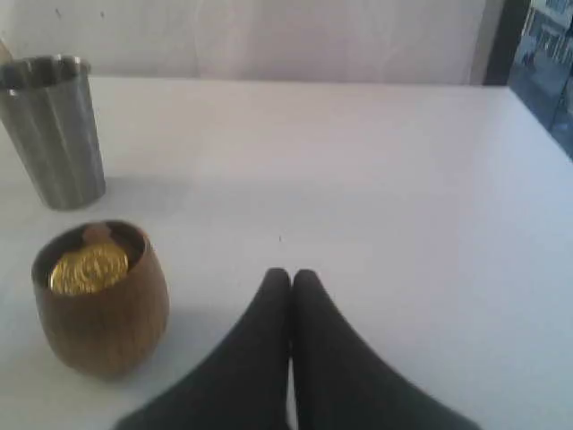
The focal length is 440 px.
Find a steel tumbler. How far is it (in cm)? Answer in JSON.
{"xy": [52, 131], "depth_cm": 39.0}
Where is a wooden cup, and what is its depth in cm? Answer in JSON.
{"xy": [100, 297], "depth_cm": 24.1}
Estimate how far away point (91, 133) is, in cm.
42.4
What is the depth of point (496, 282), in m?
0.327
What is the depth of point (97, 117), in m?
0.606
